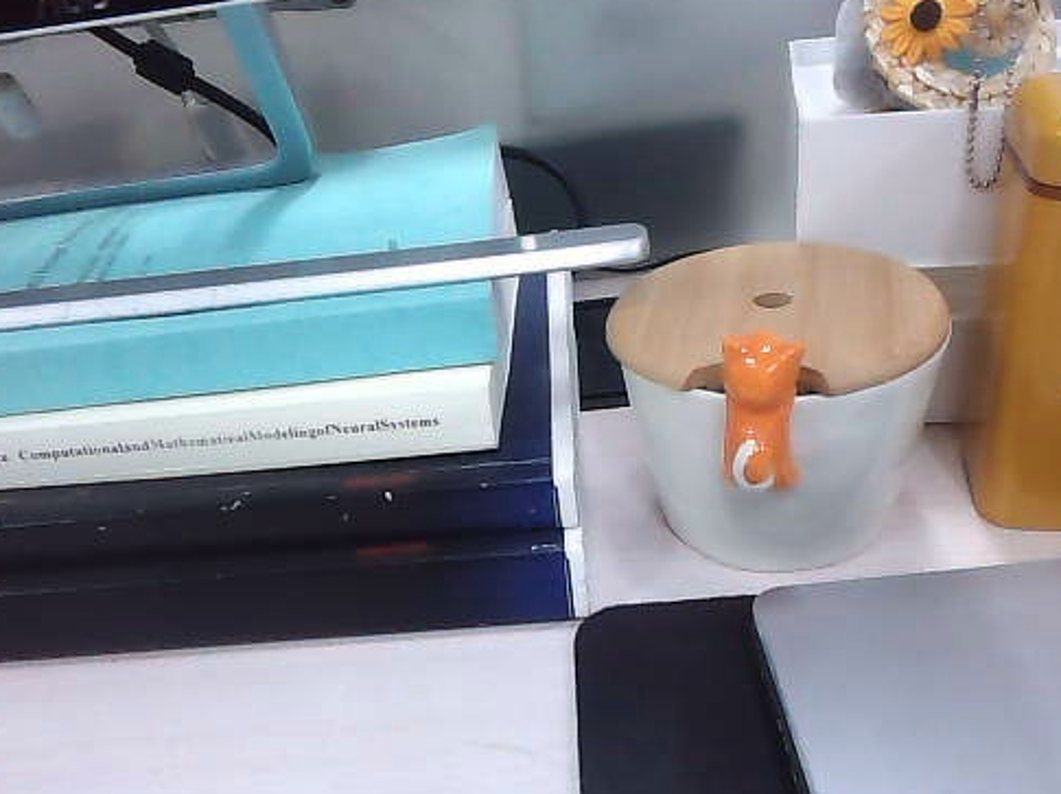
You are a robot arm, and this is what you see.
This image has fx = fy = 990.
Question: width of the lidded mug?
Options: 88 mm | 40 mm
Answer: 88 mm

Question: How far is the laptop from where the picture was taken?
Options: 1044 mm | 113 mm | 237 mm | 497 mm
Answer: 237 mm

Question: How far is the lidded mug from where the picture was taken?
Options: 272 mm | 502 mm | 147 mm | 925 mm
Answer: 272 mm

